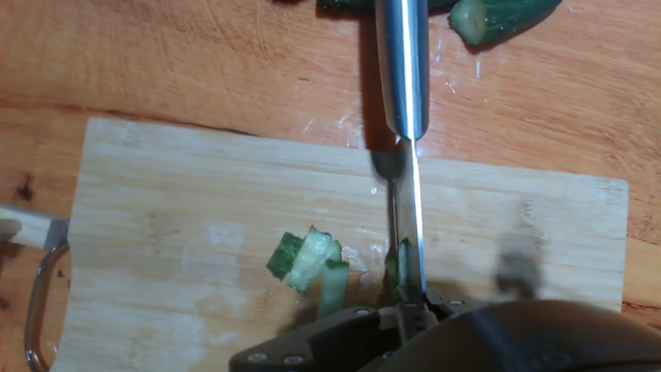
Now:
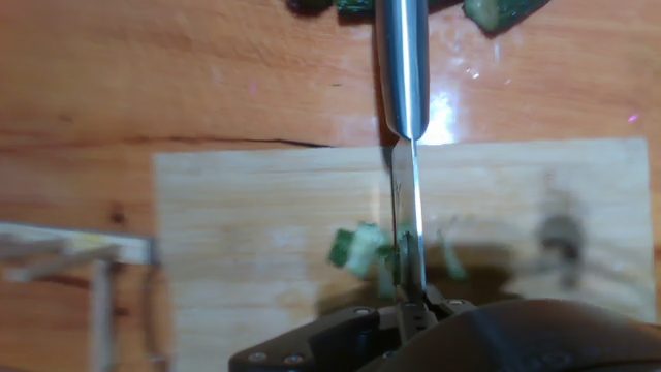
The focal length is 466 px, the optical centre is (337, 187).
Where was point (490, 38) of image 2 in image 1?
[472, 53]
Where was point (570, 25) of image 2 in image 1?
[556, 52]
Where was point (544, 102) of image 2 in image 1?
[523, 128]
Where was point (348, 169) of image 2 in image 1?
[304, 169]
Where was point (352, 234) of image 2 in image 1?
[302, 240]
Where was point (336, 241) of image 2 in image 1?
[280, 246]
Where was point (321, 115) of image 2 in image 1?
[283, 108]
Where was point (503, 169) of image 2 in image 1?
[474, 191]
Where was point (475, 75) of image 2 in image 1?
[454, 90]
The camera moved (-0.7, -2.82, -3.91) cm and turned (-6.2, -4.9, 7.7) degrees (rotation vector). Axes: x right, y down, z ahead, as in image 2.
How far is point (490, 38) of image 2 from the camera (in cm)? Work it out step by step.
In image 1: (472, 53)
Lens distortion: small
Corrected for the turn = (472, 53) rotated by (6.2, 4.9, -7.7) degrees = (499, -29)
Disparity in y = -29 − 38 = -67 px
Pixels from centre = -29 − 187 = -216 px
Depth = (focal length × move down − pixels from centre × move ahead) ÷ disparity = (466 × (-2.82) − (-216) × (-3.91)) ÷ (-67) = (-1314.12 − 844.56) ÷ (-67) = -2158.68 ÷ (-67) = 32.2 cm
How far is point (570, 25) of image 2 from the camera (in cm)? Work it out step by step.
In image 1: (556, 52)
Lens distortion: small
Corrected for the turn = (556, 52) rotated by (6.2, 4.9, -7.7) degrees = (592, -46)
Disparity in y = -46 − 25 = -71 px
Pixels from centre = -46 − 187 = -233 px
Depth = (focal length × move down − pixels from centre × move ahead) ÷ disparity = (466 × (-2.82) − (-233) × (-3.91)) ÷ (-71) = (-1314.12 − 911.03) ÷ (-71) = -2225.15 ÷ (-71) = 31.3 cm
